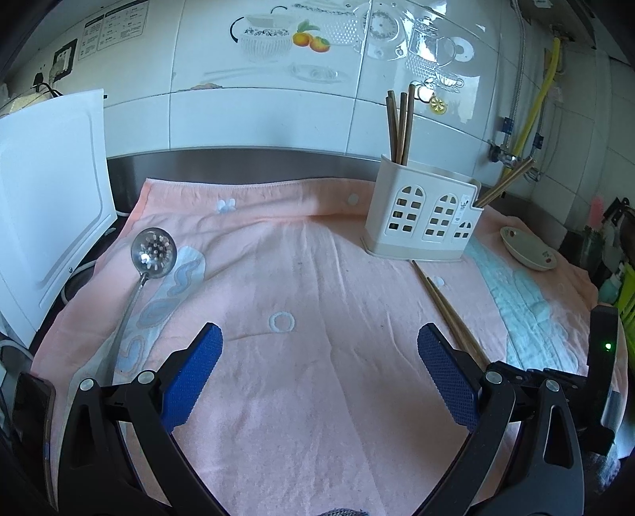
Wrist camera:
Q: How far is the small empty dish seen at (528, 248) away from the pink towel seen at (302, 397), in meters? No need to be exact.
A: 0.65 meters
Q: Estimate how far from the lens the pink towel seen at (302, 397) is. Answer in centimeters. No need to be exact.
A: 18 centimeters
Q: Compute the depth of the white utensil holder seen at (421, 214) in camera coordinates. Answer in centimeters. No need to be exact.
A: 33 centimeters
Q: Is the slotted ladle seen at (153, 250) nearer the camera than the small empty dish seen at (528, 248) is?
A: yes
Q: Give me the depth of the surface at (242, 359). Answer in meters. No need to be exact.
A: 0.19 meters
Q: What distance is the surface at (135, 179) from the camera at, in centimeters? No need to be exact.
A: 34 centimeters
